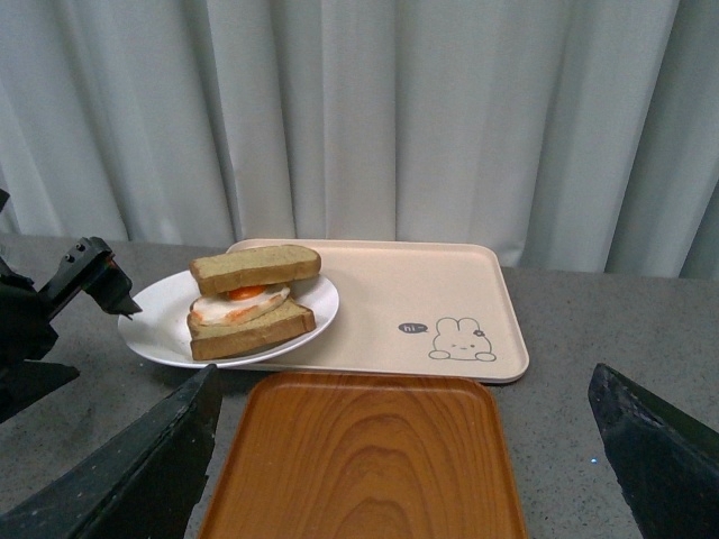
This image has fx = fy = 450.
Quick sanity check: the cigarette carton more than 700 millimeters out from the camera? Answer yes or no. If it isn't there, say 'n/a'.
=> n/a
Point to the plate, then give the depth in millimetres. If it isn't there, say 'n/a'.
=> [158, 328], 480 millimeters
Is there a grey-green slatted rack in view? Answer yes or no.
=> No.
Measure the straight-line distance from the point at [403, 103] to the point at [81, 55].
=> 432 millimeters.
